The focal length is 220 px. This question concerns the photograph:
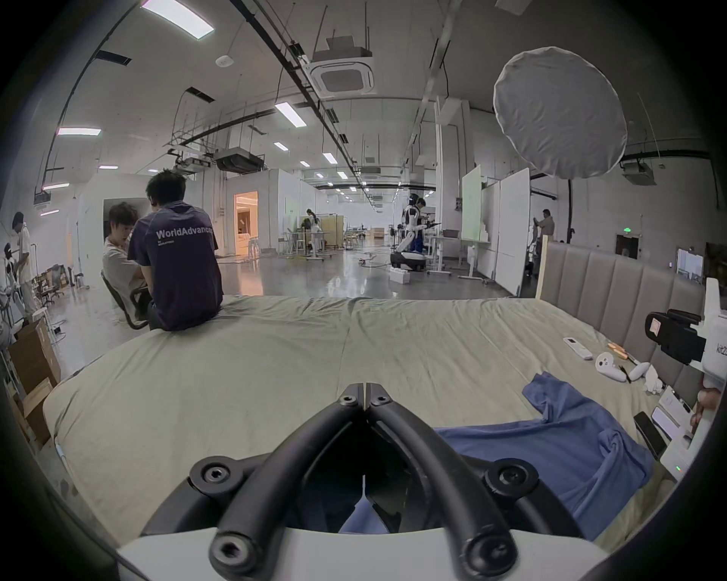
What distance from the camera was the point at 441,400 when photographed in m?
0.403

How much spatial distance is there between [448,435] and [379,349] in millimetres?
328

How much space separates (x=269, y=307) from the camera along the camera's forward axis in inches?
36.47

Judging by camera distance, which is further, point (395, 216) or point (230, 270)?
point (395, 216)

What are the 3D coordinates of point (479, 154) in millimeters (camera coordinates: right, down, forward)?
(3618, -4329, 5265)

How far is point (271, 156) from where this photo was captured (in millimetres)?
6069

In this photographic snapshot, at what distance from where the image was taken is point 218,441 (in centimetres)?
26.3

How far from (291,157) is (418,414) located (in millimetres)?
8331

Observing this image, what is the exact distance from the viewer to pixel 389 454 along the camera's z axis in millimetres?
72

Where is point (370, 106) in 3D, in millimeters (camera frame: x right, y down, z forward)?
(189, -5498, 4839)

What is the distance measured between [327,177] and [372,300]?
7382 millimetres

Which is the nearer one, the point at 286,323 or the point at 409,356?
the point at 409,356

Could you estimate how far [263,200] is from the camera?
615.4 centimetres

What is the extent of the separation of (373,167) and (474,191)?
448.7 cm

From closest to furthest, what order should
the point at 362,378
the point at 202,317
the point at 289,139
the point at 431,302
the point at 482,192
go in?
the point at 362,378 < the point at 202,317 < the point at 431,302 < the point at 482,192 < the point at 289,139

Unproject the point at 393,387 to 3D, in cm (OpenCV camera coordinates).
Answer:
(6.6, 21.6, 44.9)

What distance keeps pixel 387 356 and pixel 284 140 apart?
8016 mm

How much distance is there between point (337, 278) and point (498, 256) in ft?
9.154

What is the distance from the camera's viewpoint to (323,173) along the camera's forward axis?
22.740ft

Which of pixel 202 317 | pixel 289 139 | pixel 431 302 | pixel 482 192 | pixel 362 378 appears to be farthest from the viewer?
pixel 289 139

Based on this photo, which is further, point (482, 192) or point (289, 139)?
point (289, 139)

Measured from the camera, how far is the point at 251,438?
0.947 ft

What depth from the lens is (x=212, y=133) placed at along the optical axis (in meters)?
4.472
